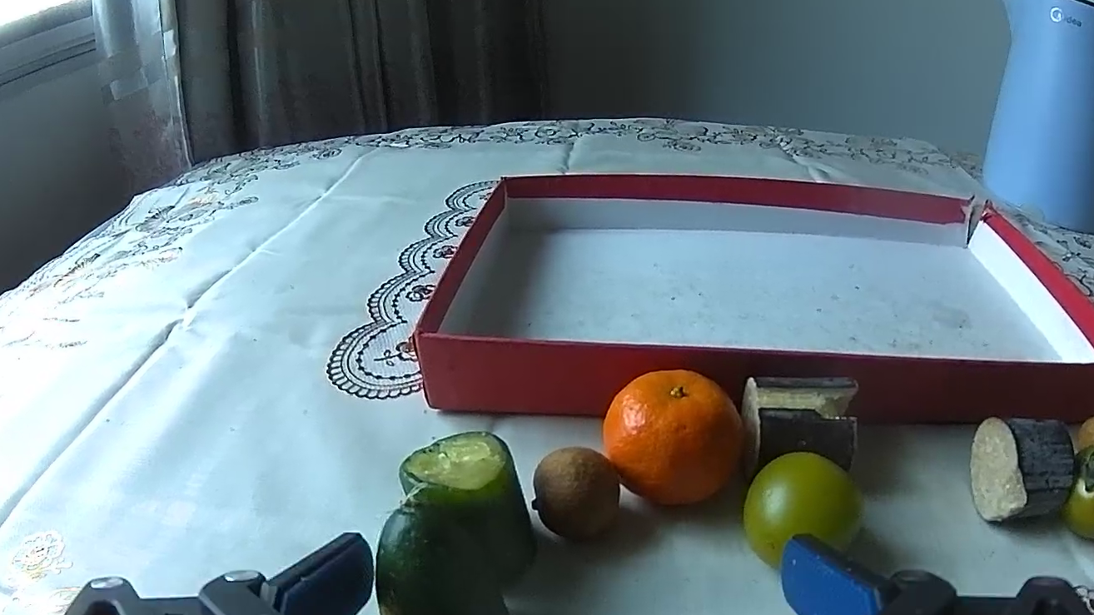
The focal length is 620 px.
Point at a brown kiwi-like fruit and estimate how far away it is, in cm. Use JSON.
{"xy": [575, 482], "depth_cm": 17.3}
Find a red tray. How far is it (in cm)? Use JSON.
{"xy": [575, 286], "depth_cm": 30.5}
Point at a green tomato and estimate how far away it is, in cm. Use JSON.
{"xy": [1084, 512], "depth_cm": 15.5}
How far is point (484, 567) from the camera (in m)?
0.14
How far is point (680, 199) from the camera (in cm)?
35.5
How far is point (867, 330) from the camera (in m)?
0.27
